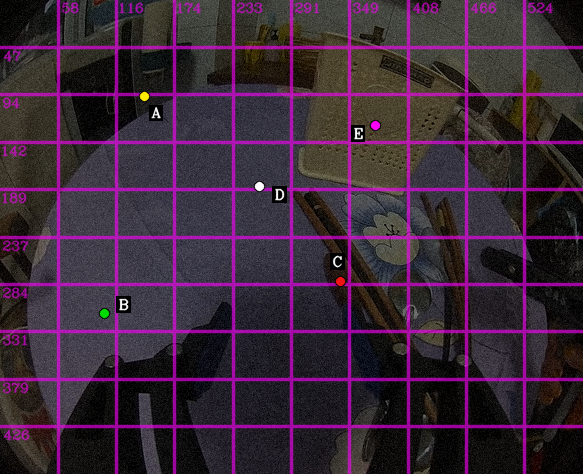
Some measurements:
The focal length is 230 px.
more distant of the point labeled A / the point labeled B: the point labeled A
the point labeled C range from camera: 160 mm
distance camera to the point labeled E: 189 mm
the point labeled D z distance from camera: 221 mm
